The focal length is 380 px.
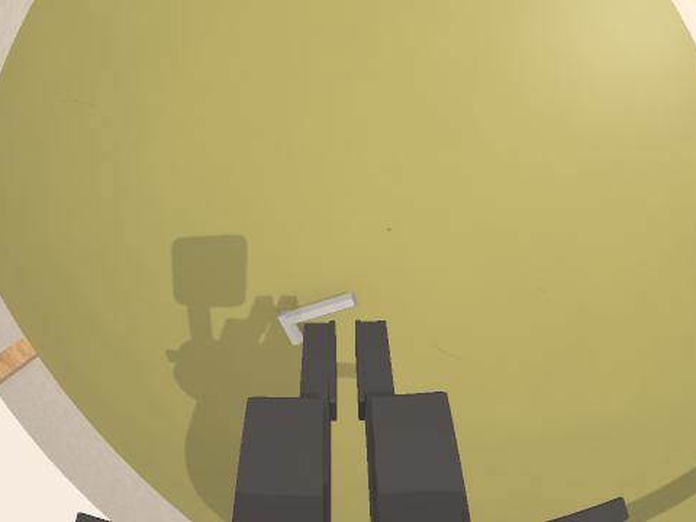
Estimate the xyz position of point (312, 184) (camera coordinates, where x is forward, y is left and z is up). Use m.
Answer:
(0.187, 0.018, 0.039)

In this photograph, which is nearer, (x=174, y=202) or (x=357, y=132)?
(x=357, y=132)

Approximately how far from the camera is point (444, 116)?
160 mm

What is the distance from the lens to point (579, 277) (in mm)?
170

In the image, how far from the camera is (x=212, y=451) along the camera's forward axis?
0.299m

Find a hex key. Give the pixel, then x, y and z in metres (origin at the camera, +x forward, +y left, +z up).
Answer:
(313, 312), at (0.205, 0.019, -0.028)

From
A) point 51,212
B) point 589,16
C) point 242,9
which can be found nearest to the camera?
point 589,16

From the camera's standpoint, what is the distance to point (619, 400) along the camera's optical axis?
0.188 metres

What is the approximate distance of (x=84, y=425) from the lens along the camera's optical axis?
1985mm

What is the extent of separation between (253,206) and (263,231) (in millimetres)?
15

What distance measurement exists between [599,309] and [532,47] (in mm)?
140

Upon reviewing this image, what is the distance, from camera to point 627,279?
16.3cm

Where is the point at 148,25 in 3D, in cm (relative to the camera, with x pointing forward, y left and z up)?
(17.2, 12.0, 14.2)

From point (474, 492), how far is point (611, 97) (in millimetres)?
281

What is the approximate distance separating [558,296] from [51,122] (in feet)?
1.204

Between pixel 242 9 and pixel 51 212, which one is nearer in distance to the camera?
pixel 242 9

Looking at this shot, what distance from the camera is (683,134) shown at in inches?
5.07

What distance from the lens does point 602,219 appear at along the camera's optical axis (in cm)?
15.7
